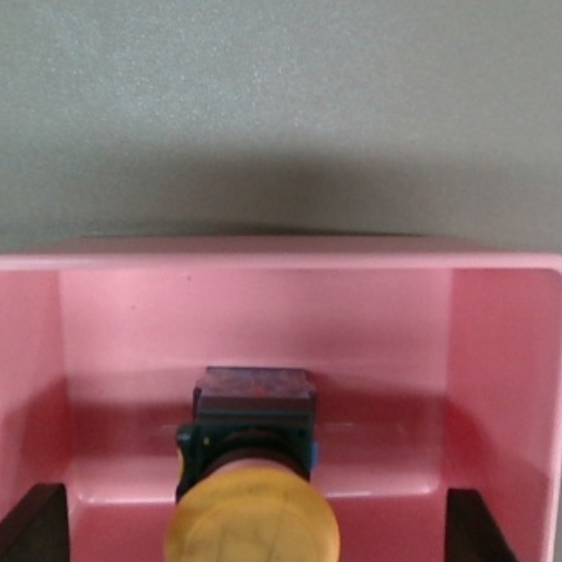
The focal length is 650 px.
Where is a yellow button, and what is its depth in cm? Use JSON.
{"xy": [251, 542], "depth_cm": 13.5}
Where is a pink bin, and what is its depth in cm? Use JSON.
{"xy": [65, 351], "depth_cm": 20.4}
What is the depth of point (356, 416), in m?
0.218
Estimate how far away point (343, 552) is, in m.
0.202
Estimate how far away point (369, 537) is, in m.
0.208
